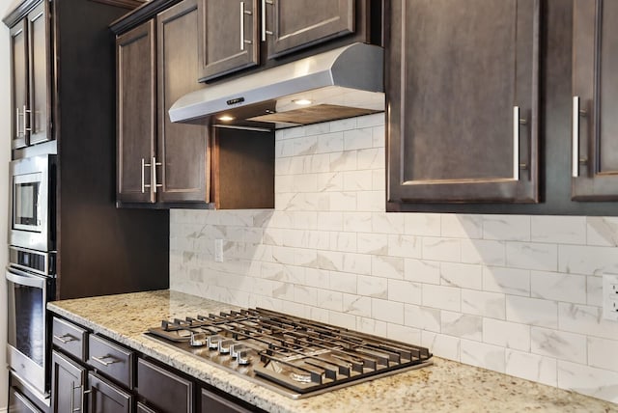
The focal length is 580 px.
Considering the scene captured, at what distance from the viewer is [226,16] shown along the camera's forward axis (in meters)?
2.17

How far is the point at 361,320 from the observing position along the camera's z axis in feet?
7.20

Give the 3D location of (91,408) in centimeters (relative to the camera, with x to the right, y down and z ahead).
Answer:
(-94, 88, 251)

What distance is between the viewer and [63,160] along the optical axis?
116 inches

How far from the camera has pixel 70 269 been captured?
2.96 metres

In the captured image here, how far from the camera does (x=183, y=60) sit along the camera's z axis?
8.45 feet

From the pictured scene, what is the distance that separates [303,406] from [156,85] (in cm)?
186

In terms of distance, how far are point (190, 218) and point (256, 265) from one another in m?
0.65

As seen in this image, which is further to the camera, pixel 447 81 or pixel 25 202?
pixel 25 202

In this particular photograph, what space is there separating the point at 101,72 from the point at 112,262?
1017mm

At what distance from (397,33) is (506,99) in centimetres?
41

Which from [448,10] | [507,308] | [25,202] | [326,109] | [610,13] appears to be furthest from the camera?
[25,202]

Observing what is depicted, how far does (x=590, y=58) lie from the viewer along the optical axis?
3.83 ft

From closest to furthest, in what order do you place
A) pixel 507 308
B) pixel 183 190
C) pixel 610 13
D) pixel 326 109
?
pixel 610 13
pixel 507 308
pixel 326 109
pixel 183 190

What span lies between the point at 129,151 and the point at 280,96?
1453 mm

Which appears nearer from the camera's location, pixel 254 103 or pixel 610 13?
pixel 610 13

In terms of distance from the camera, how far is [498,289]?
1.74 m

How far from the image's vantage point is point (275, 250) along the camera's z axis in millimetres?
2623

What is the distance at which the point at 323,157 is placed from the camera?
2.37 meters

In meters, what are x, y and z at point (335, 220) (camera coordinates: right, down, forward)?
(0.11, 0.06, 2.31)

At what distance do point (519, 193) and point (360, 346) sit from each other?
845 millimetres

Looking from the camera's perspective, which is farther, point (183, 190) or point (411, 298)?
point (183, 190)

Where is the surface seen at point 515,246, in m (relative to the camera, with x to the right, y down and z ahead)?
(0.60, 0.12, 1.69)
